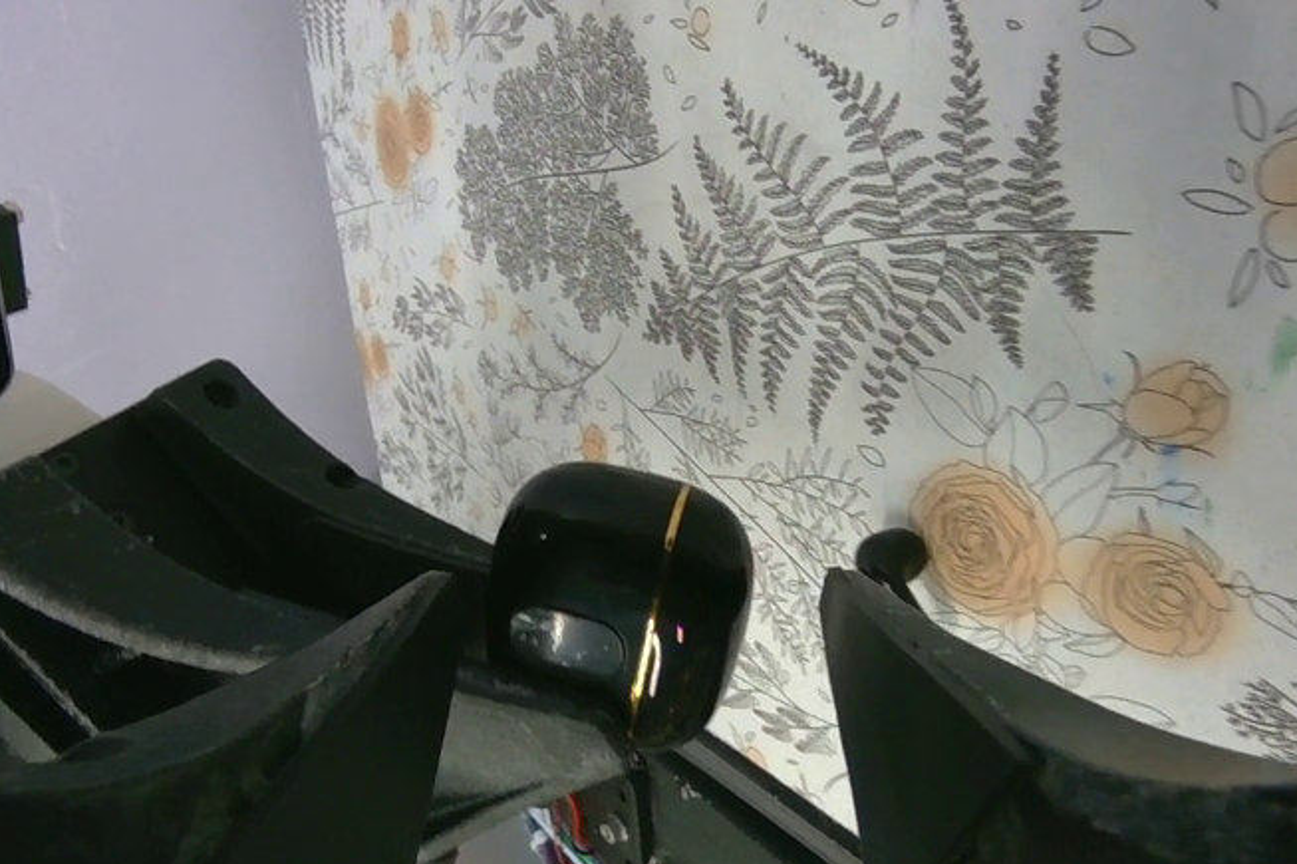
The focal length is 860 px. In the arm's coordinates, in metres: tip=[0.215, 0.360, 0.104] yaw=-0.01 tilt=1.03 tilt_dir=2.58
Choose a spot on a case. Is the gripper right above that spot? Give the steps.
Case: pixel (624, 626)
Going straight down, the gripper lands at: (639, 591)
Offset right in the picture ≈ 0.007 m
Offset up in the picture ≈ -0.001 m
Picture right, in the arm's axes = (cos(yaw), sin(yaw)) = (cos(-0.01), sin(-0.01)) = (1.000, -0.010)
Picture up, in the arm's axes = (-sin(yaw), cos(yaw)) = (0.010, 1.000)
Move = offset right × picture right + offset up × picture up = 0.007 × (1.000, -0.010) + (-0.001) × (0.010, 1.000) = (0.007, -0.001) m
New position = tip + move = (0.215, 0.360) + (0.007, -0.001) = (0.222, 0.359) m
Distance to move = √(0.007² + (-0.001)²) = 0.007 m
Lined up (within 0.02 m)? 0.007 < 0.02, so yes
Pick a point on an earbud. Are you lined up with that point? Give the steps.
Earbud: pixel (892, 561)
Going straight down, the gripper lands at: (639, 591)
Offset right in the picture ≈ -0.014 m, ignoring height (the point only appears right of the landing spot because of the viewpoint)
Offset up in the picture ≈ -0.028 m, ignoring height (the point only appears above the landing spot because of the viewpoint)
Picture right, in the arm's axes = (cos(yaw), sin(yaw)) = (cos(-0.01), sin(-0.01)) = (1.000, -0.010)
Picture up, in the arm's axes = (-sin(yaw), cos(yaw)) = (0.010, 1.000)
Move = offset right × picture right + offset up × picture up = -0.014 × (1.000, -0.010) + (-0.028) × (0.010, 1.000) = (-0.014, -0.028) m
New position = tip + move = (0.215, 0.360) + (-0.014, -0.028) = (0.201, 0.332) m
Distance to move = √((-0.014)² + (-0.028)²) = 0.031 m
Lined up (within 0.02 m)? 0.031 ≥ 0.02, so no
